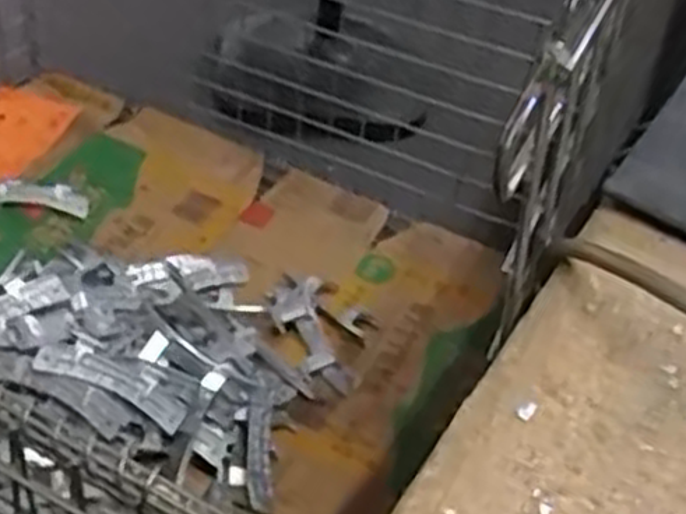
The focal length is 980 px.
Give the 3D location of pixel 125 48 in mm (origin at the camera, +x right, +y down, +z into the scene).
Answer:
(-357, -343, 1581)

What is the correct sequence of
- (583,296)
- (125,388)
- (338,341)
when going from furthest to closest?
(338,341) → (125,388) → (583,296)

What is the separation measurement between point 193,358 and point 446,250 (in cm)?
47.0

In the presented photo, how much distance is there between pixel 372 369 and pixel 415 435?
0.11 metres

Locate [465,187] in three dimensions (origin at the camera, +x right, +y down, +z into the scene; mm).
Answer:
(172, -98, 1394)

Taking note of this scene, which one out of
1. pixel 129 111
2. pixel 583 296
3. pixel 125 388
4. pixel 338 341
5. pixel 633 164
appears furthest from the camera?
pixel 129 111

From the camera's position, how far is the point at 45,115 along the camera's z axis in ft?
5.15

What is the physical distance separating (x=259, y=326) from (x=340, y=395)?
13.6 centimetres

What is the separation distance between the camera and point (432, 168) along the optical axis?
55.57 inches

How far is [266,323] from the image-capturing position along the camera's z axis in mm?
1233

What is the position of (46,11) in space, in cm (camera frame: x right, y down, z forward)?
(-49.2, -40.8, 159.2)

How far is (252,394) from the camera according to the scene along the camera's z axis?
3.556 feet

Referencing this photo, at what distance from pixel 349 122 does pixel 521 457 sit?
3.703 ft

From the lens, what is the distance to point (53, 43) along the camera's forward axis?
1619 millimetres

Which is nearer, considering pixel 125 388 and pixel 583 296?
pixel 583 296

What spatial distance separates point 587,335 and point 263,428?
70.7 centimetres

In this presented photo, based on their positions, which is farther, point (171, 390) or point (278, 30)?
point (278, 30)

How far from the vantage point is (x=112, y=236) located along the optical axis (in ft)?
4.46

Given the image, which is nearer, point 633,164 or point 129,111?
point 633,164

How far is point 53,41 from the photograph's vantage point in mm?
1615

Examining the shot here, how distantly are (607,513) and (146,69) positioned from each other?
1.36 m

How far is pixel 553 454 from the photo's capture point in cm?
36.6

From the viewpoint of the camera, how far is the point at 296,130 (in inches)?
59.97
